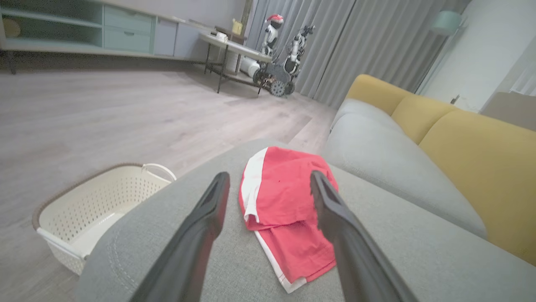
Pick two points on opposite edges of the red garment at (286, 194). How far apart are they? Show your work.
Physical span ≈ 23.6 cm
Edges: (263, 149), (326, 272)
Apparent span = √((326 − 263)² + (272 − 149)²) = 138 px
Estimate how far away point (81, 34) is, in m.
1.434
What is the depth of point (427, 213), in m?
0.476
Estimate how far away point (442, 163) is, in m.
1.129
